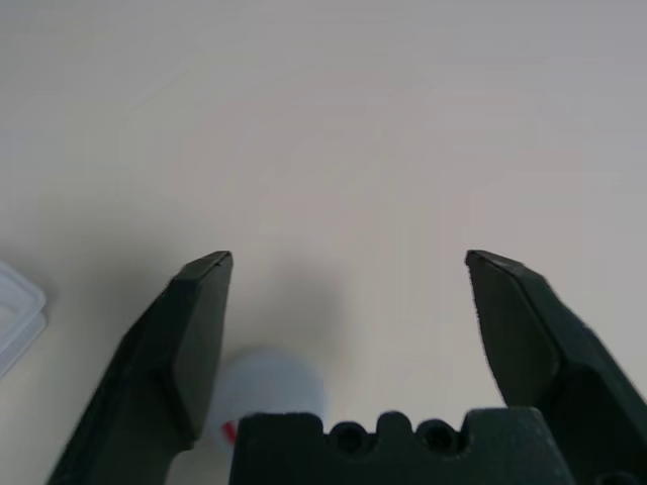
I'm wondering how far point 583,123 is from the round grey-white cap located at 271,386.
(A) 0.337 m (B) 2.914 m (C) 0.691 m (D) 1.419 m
A
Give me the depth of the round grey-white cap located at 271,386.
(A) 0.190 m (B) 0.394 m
A
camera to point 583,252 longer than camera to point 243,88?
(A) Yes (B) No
B
